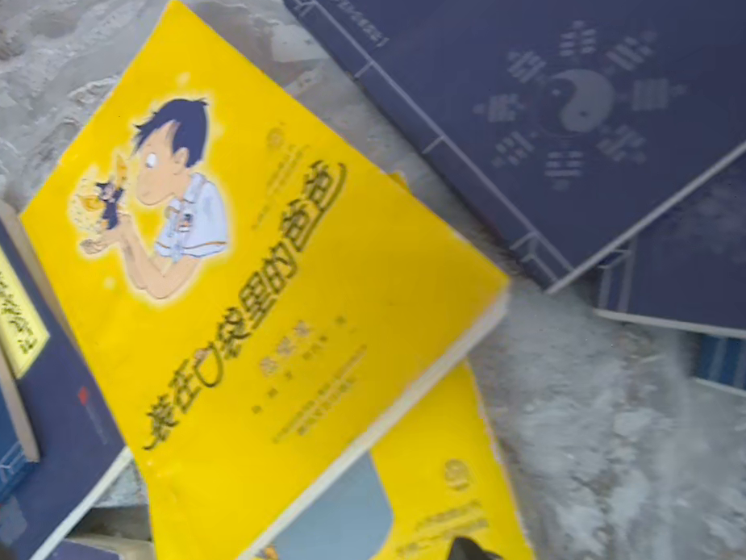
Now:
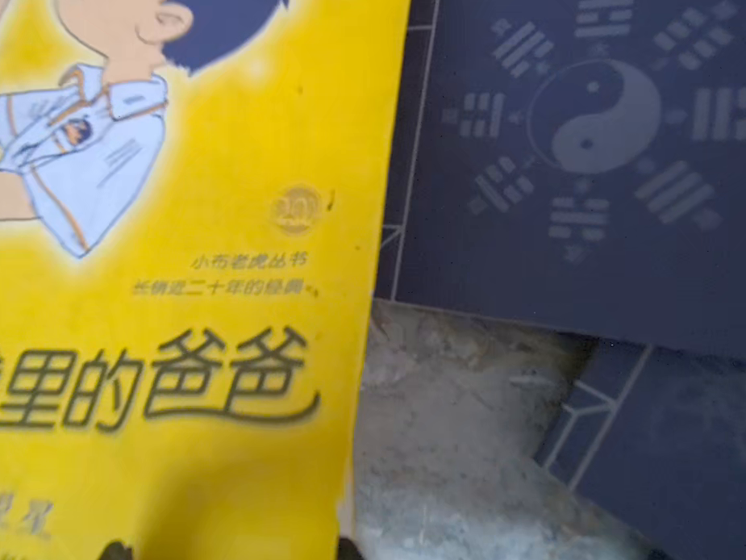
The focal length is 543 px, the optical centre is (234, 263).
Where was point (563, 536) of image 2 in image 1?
[633, 361]
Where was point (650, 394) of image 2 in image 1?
[649, 238]
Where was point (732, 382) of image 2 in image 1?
[693, 211]
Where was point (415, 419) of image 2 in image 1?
[506, 321]
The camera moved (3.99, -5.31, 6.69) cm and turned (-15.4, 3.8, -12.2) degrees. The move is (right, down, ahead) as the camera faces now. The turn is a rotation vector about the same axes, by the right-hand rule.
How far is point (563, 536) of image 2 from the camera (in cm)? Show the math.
Match in image 1: (633, 361)
Lens distortion: small, but non-square pixels can throw off triangulation
Depth by eye: about 12.8 cm
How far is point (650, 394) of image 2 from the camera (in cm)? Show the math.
Match in image 1: (649, 238)
Lens distortion: small, but non-square pixels can throw off triangulation
Depth by eye: about 11.3 cm
